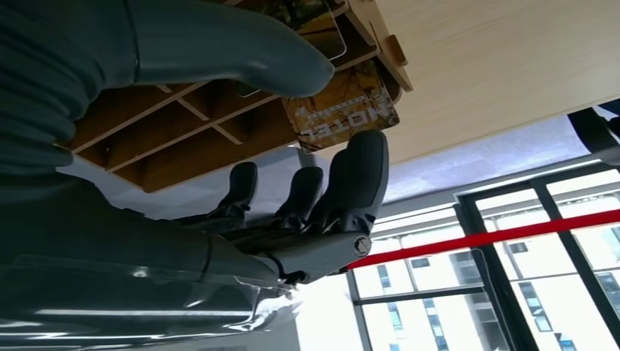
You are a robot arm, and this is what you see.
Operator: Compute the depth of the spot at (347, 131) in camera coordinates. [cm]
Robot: I'd estimate 16.4 cm.
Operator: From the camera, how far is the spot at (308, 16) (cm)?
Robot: Its depth is about 12.1 cm.
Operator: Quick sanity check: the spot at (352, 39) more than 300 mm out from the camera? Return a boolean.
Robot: False
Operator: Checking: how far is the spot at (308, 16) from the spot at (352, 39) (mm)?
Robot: My estimate is 24 mm.
